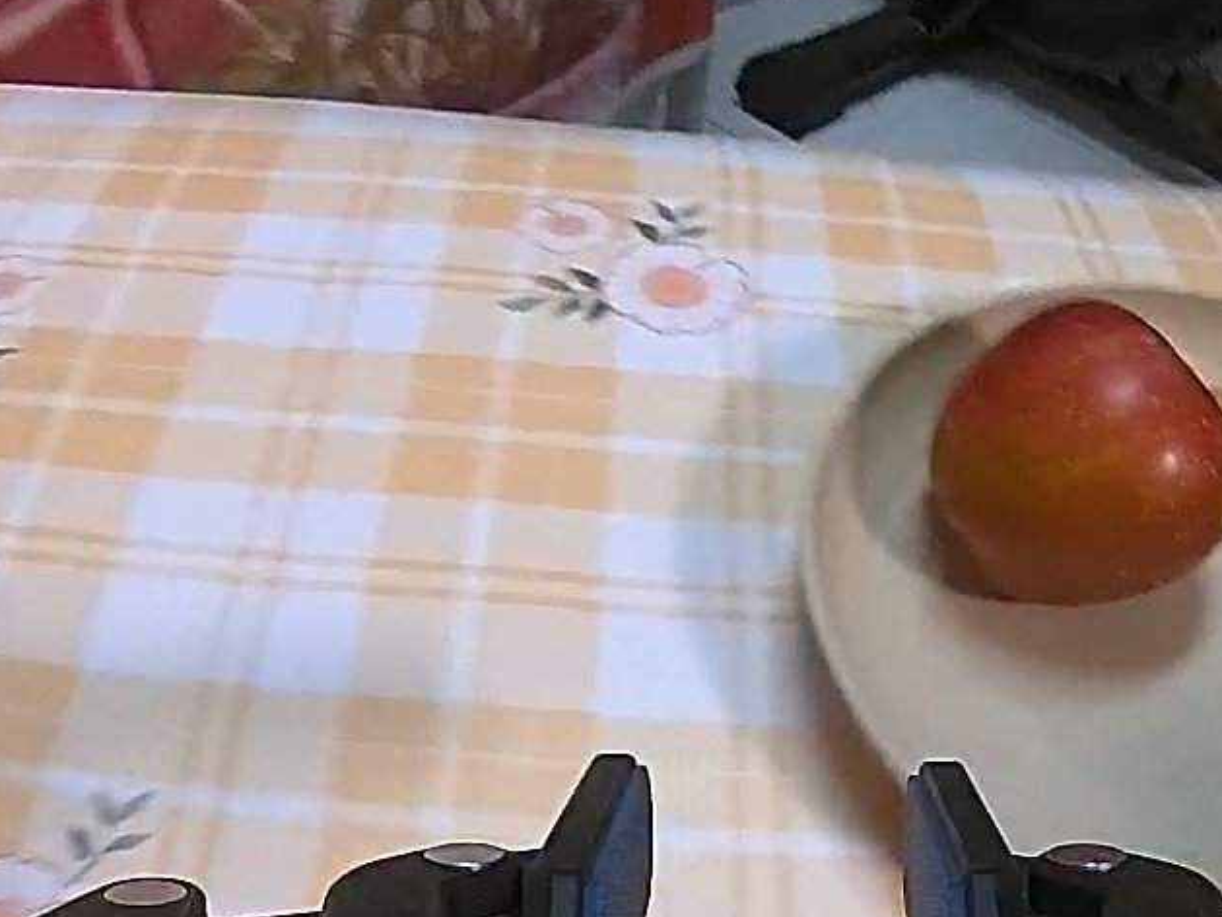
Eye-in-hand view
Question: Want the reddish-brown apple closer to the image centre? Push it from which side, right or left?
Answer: Right

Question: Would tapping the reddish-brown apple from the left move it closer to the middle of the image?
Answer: No

